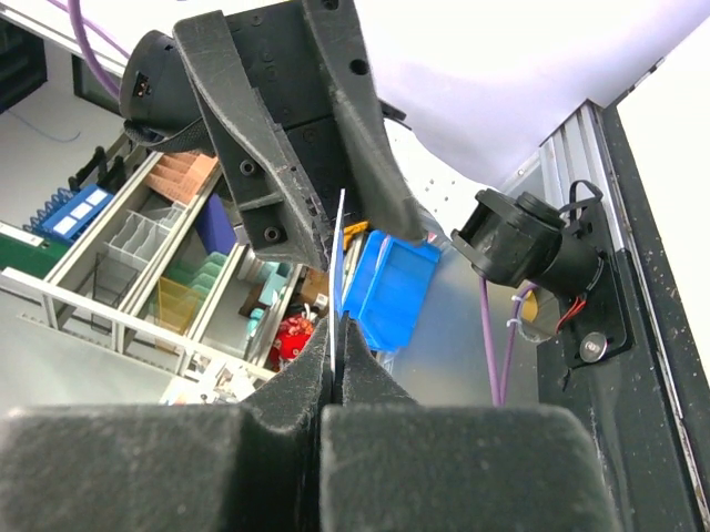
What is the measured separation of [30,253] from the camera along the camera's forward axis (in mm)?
2025

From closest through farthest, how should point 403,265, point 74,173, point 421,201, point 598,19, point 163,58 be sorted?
point 163,58
point 421,201
point 598,19
point 403,265
point 74,173

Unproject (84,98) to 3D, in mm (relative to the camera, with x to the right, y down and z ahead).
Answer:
(-1871, -1168, 2949)

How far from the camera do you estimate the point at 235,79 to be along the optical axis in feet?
0.544

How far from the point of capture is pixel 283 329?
2.270 metres

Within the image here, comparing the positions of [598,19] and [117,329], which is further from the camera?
[117,329]

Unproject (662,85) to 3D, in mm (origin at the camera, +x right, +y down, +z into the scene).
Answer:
(342, -205, 482)

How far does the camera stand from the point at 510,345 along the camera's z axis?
1.705 feet

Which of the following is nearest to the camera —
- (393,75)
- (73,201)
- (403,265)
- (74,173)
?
(393,75)

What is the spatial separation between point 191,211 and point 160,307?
603 millimetres

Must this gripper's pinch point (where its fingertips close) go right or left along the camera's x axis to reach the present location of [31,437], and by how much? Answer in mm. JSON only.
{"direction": "left", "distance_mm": 19}

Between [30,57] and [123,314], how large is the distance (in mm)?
2000

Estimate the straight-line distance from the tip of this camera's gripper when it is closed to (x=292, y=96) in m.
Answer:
0.105

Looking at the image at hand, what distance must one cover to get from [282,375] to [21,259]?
248.3cm

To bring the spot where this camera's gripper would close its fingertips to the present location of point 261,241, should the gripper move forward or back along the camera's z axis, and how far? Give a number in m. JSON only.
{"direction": "forward", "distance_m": 0.043}

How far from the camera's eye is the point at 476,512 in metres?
0.029

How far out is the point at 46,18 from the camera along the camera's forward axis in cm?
68.1

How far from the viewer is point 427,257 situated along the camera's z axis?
86.9 centimetres

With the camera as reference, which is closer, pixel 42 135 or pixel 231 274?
pixel 231 274

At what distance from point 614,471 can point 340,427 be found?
0.402 metres

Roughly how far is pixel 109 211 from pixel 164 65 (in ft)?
7.594

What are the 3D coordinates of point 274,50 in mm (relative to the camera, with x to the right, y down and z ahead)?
(-36, -93, 185)

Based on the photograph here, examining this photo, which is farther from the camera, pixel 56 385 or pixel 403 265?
pixel 56 385

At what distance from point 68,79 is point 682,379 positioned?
371.5 centimetres

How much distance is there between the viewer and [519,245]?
0.395 m

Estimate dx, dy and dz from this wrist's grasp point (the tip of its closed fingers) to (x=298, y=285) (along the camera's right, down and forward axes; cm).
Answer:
(-33.6, 7.9, 238.4)

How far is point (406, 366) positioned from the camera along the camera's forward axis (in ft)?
2.619
